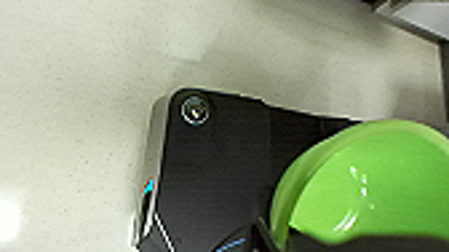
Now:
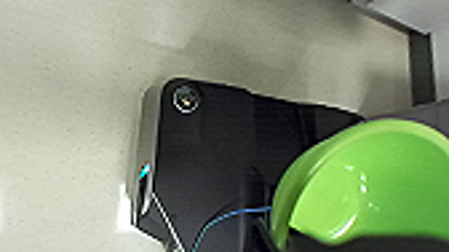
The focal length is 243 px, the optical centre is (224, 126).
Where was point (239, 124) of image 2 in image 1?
[253, 138]
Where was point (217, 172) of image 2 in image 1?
[228, 192]
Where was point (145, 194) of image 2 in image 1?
[148, 213]
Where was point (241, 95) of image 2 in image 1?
[256, 106]
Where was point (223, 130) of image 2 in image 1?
[235, 144]
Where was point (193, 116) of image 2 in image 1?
[203, 129]
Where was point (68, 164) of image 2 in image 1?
[74, 177]
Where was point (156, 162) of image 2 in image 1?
[160, 179]
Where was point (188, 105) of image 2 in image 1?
[197, 117]
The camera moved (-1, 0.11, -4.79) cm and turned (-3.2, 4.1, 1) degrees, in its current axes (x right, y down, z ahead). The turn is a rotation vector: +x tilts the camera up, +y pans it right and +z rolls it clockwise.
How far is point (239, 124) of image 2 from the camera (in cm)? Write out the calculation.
Match in image 1: (253, 138)
Lens distortion: small
Without the rotation = (253, 138) rotated by (3.2, -4.1, -1) degrees = (236, 124)
Disparity in x = 236 − 239 = -3 px, too small to triangulate
Depth ≈ 56.3 cm
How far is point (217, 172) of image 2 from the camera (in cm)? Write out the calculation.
Match in image 1: (228, 192)
Lens distortion: small
Without the rotation = (228, 192) rotated by (3.2, -4.1, -1) degrees = (212, 178)
Disparity in y = 178 − 172 = 6 px, too small to triangulate
Depth ≈ 51.3 cm
